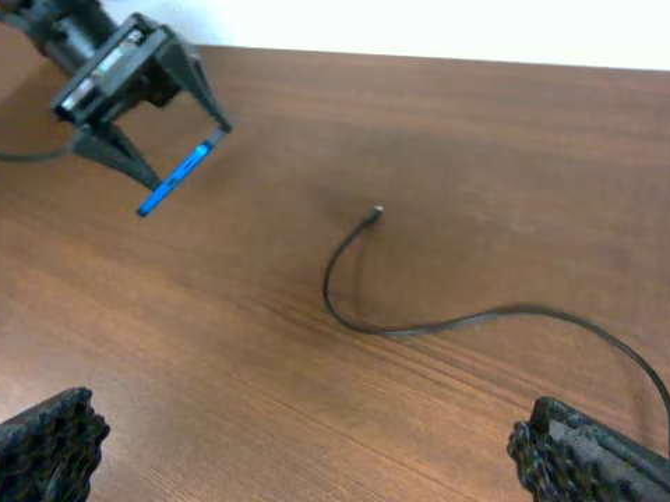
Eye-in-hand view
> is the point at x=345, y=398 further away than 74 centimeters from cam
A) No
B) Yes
A) No
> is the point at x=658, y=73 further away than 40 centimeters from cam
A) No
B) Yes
B) Yes
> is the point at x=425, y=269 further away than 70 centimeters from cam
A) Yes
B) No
B) No
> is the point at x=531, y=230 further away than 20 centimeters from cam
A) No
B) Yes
B) Yes
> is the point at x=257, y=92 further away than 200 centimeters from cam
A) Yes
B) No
B) No
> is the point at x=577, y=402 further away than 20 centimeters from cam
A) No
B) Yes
B) Yes
